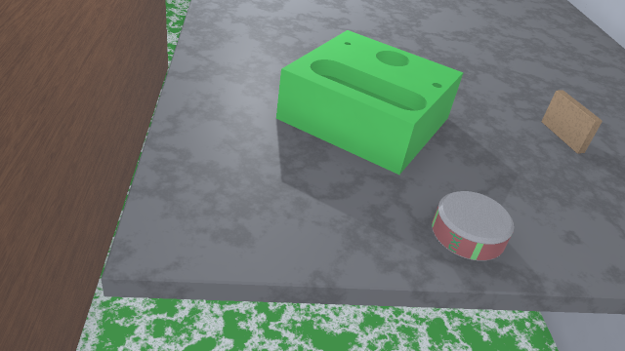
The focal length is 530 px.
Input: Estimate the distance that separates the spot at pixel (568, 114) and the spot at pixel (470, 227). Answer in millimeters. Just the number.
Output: 343
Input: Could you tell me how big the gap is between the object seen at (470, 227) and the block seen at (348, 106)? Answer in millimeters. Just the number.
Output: 80
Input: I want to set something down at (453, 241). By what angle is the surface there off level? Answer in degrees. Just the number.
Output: 90
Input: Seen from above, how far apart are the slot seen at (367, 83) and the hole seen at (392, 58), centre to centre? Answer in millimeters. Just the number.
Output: 99
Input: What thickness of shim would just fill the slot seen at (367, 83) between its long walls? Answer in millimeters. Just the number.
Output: 53
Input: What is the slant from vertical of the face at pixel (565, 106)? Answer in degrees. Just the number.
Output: 1
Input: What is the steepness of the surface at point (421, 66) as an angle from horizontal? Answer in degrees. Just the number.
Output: 0
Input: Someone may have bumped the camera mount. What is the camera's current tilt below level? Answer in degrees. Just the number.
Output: 38
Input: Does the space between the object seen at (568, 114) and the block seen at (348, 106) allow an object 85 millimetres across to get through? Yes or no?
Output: yes
